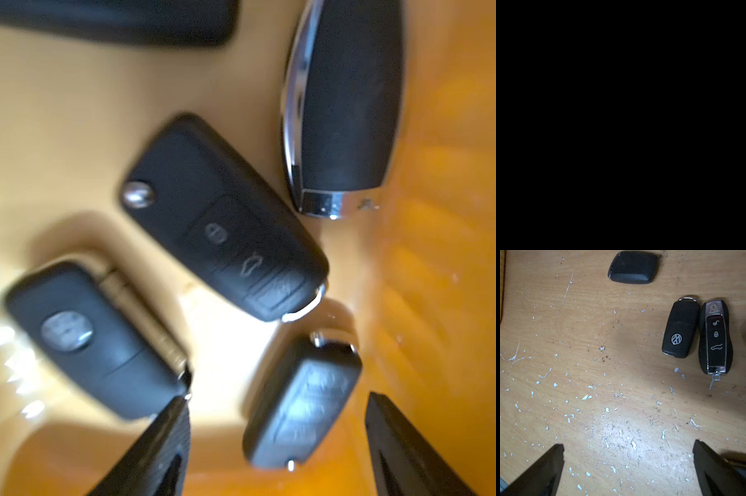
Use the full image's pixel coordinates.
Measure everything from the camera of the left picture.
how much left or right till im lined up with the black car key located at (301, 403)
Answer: right: 1.2 cm
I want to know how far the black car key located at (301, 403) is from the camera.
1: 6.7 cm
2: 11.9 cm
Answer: 2
